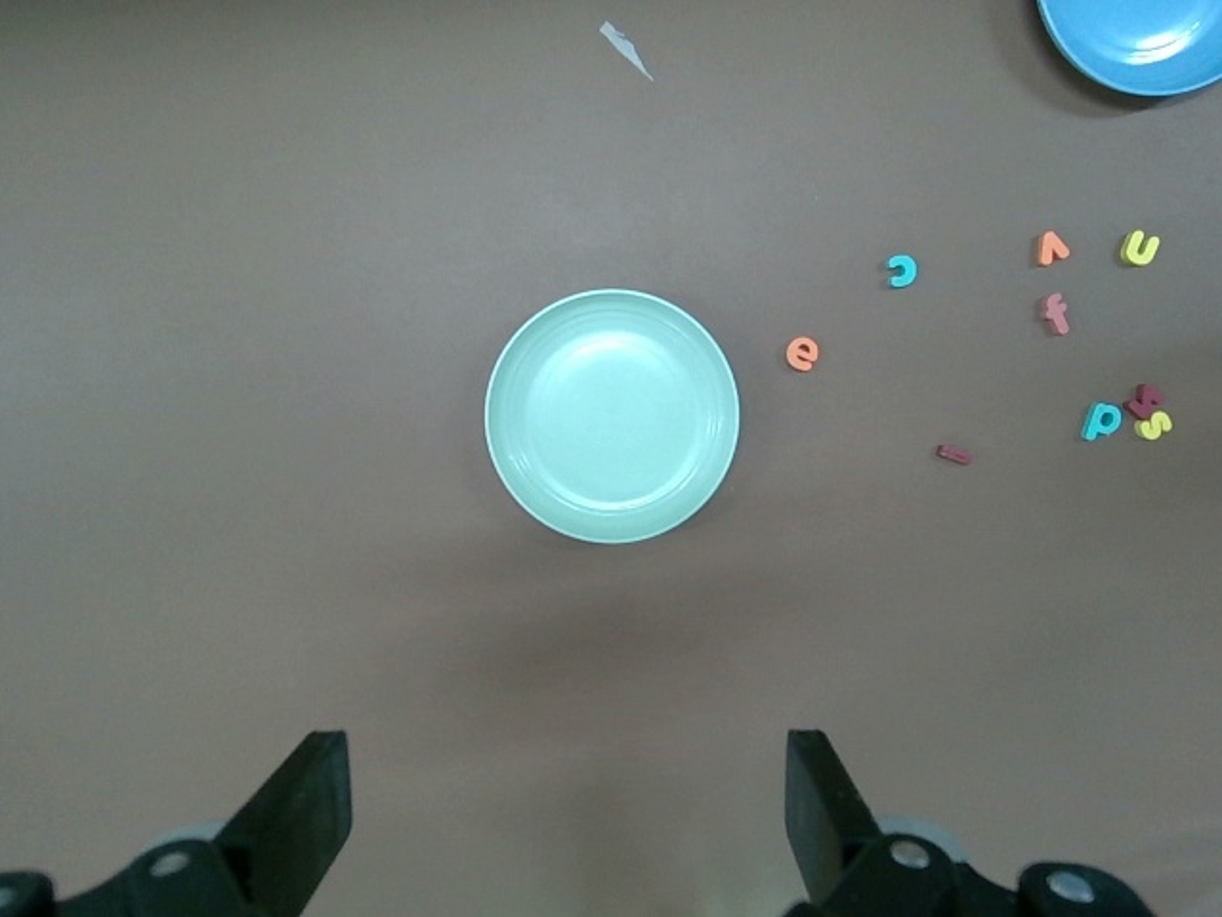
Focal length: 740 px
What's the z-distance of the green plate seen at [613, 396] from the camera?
The camera is 591mm from the green plate seen at [613, 396].
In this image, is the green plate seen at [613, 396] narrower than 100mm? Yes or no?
no
